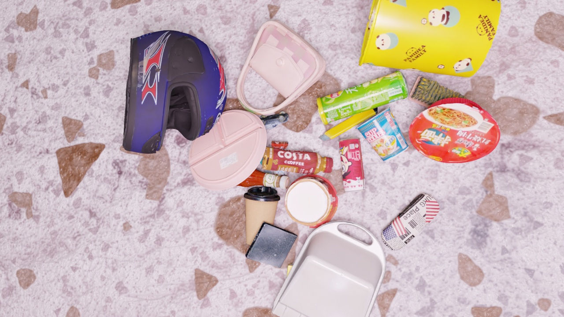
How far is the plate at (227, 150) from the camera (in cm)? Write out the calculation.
Edges: (227, 111), (227, 189)
Actual span across the view ≈ 19.8 cm
Apparent span = 189 − 111 = 78 px
Focal length ≈ 400 px
Depth = focal length × actual span ÷ apparent span = 400 × 19.8 ÷ 78 = 101.5 cm
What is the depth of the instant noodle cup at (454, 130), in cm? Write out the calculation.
Edges: (408, 130), (499, 130)
Actual span across the view ≈ 21.0 cm
Apparent span = 499 − 408 = 91 px
Depth = focal length × actual span ÷ apparent span = 400 × 21.0 ÷ 91 = 92.3 cm
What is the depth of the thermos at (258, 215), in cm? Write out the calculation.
Edges: (248, 189), (250, 245)
Actual span across the view ≈ 14.1 cm
Apparent span = √((250 − 248)² + (245 − 189)²) = 56 px
Depth = focal length × actual span ÷ apparent span = 400 × 14.1 ÷ 56 = 100.7 cm
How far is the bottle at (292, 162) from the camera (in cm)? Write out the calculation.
Edges: (262, 158), (333, 165)
Actual span across the view ≈ 17.8 cm
Apparent span = √((333 − 262)² + (165 − 158)²) = 71 px
Depth = focal length × actual span ÷ apparent span = 400 × 17.8 ÷ 71 = 100.3 cm
